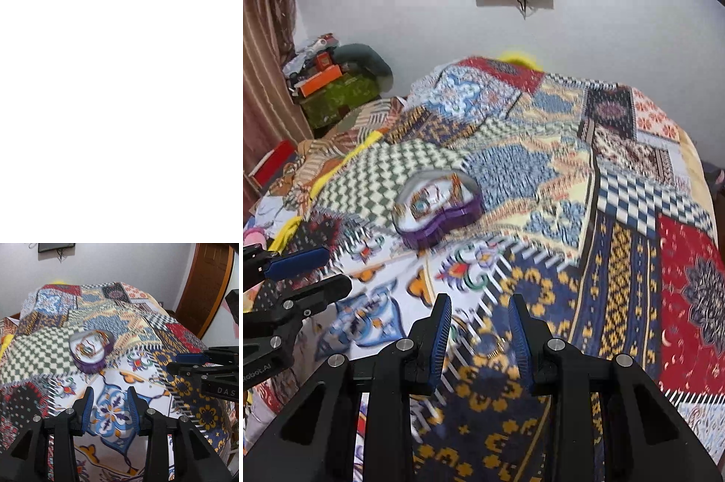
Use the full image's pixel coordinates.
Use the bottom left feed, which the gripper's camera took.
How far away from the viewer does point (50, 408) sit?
0.15 m

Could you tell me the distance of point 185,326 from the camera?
1.77 metres

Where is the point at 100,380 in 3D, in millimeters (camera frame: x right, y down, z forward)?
(-35, 34, 205)

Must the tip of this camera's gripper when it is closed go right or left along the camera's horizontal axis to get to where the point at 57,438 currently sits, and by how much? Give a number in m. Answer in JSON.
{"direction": "left", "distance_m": 0.025}

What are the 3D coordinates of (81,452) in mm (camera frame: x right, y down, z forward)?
(-48, 124, 110)

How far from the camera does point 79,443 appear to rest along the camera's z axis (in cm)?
12.1

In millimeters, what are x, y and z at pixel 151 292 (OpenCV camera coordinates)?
(538, -1126, 1529)

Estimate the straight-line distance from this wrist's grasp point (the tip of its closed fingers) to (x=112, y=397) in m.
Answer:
0.03

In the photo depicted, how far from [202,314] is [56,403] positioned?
2110mm

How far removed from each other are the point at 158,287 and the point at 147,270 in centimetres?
38.7

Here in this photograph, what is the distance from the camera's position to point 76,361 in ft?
0.67

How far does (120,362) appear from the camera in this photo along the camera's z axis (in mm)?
213

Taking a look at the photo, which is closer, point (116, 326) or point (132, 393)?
point (132, 393)

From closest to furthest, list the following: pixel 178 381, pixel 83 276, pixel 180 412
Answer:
pixel 180 412
pixel 178 381
pixel 83 276

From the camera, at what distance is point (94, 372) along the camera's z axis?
21.3cm

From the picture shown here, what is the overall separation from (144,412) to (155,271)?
187.6 cm

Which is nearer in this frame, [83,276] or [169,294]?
[83,276]

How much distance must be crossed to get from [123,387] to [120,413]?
0.04 metres

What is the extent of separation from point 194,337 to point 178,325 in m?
0.08

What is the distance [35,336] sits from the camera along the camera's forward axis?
0.24m

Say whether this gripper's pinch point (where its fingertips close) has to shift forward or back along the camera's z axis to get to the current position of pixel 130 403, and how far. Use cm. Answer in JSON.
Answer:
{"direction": "back", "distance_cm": 2.6}

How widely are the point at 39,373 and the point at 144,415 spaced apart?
0.21m

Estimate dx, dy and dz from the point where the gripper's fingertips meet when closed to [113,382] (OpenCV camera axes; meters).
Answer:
(0.000, -0.002, 0.051)

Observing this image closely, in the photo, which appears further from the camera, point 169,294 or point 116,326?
point 169,294

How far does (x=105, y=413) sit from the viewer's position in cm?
15.1

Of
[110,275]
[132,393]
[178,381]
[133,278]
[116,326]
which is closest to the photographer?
[132,393]

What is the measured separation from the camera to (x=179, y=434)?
56mm
